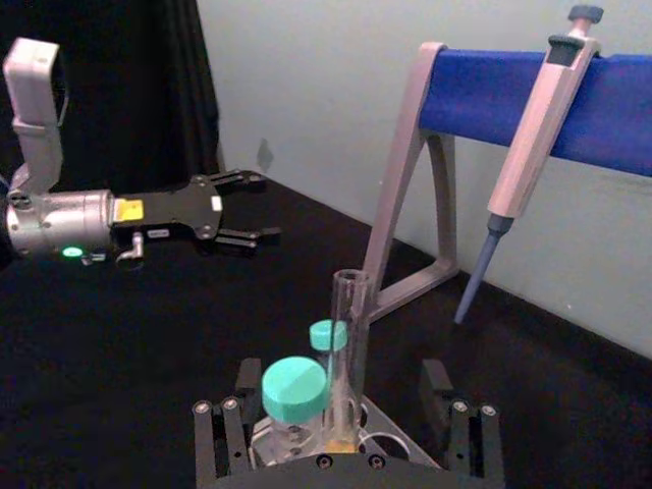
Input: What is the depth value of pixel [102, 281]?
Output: 50.2 cm.
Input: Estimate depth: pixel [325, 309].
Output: 45.4 cm.
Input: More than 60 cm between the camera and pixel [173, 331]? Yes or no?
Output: No.
